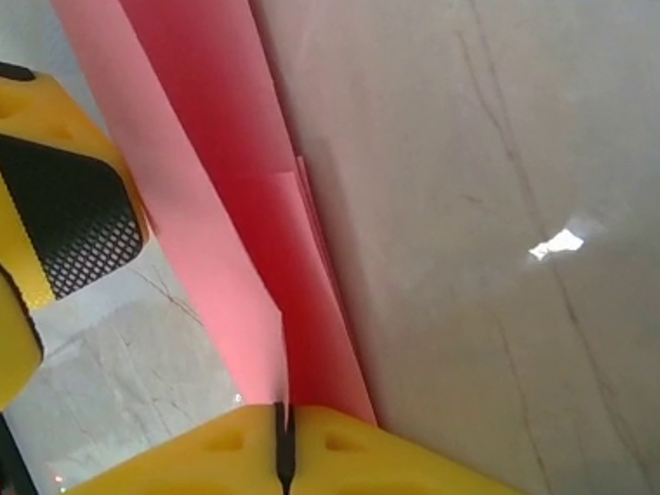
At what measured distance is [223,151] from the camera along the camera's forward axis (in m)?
0.09

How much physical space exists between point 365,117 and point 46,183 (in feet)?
0.17

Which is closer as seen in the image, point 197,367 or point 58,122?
point 58,122

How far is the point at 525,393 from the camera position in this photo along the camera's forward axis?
0.07 metres

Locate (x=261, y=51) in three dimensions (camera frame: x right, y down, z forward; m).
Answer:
(-0.008, -0.024, 0.081)

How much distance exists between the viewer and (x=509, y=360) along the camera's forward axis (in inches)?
2.64

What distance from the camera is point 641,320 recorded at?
2.16 inches

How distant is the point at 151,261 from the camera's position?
13.6cm

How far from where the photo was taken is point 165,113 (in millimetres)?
92

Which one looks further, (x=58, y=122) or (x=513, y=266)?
(x=58, y=122)

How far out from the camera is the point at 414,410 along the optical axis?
0.08 m

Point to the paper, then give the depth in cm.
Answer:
(183, 28), 8.6 cm

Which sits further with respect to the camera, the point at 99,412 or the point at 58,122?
the point at 99,412

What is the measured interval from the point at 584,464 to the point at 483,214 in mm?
24

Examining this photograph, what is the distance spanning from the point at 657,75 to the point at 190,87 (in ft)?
0.19

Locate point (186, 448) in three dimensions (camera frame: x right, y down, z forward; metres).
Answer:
(-0.016, 0.023, 0.078)

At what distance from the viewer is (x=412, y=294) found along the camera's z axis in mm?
75
